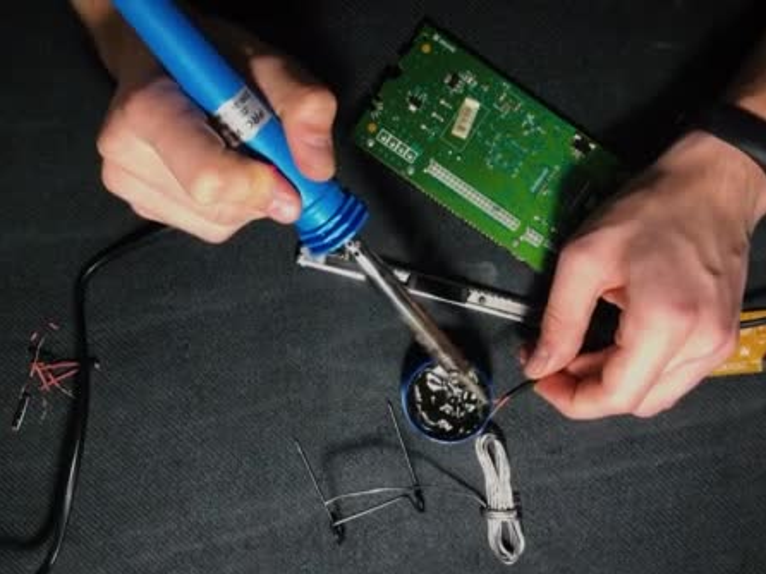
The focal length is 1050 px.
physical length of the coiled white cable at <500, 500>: 8.0 cm
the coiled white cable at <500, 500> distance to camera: 63.7 cm
